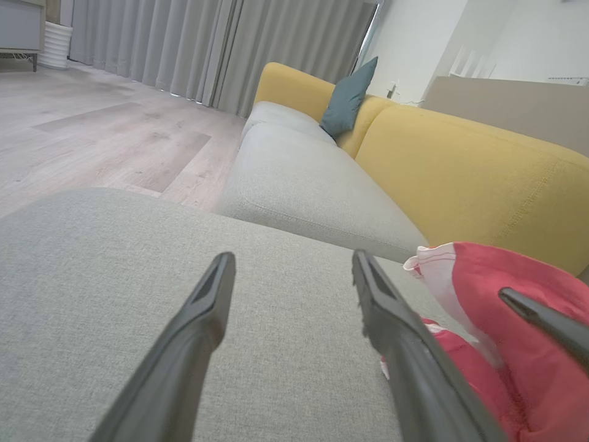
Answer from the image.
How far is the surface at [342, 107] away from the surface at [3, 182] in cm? 168 cm
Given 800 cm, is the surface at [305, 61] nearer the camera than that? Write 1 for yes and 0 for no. 1
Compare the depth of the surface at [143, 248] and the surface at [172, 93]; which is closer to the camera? The surface at [143, 248].
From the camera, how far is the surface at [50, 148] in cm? Its depth is about 128 cm.
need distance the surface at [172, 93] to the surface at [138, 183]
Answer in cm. About 268 cm, straight-line.
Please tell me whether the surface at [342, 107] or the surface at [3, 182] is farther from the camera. Looks like the surface at [342, 107].
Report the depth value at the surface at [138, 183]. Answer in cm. Around 127 cm.
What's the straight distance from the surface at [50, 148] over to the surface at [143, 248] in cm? Somewhere around 135 cm.
